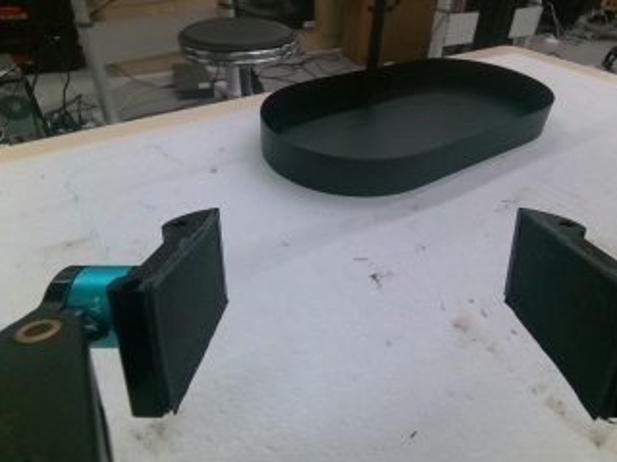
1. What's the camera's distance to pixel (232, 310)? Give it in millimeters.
212
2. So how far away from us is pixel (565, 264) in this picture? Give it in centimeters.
8.3
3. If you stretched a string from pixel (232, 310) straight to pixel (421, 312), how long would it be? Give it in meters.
0.096
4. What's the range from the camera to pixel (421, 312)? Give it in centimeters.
21.1
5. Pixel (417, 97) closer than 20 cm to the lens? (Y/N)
N
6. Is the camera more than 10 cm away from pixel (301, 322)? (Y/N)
Y
